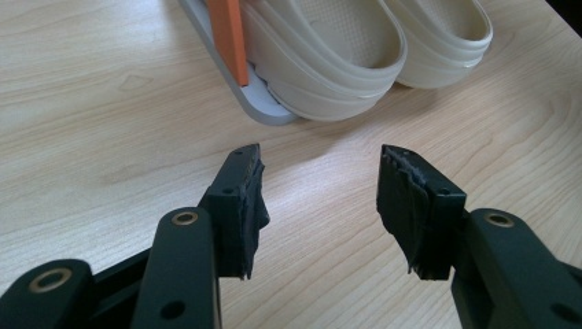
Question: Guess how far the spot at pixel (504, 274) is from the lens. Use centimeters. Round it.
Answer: approximately 5 cm

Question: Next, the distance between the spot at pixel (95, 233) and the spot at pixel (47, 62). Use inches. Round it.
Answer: approximately 4 in

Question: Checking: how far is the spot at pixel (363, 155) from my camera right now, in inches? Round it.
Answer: approximately 9 in

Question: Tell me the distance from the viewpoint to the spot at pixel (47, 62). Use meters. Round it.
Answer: approximately 0.18 m

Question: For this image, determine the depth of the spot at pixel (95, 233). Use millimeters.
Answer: approximately 150 mm

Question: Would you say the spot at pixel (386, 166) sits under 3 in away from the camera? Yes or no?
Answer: no

